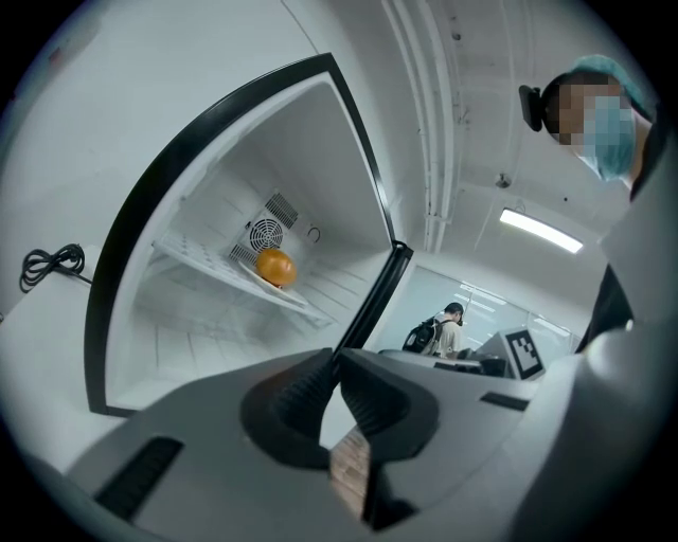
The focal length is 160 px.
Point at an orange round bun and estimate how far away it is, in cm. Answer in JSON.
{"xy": [277, 267], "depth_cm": 27.9}
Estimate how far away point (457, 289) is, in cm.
261.6
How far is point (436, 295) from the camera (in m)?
2.700
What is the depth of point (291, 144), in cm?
22.7
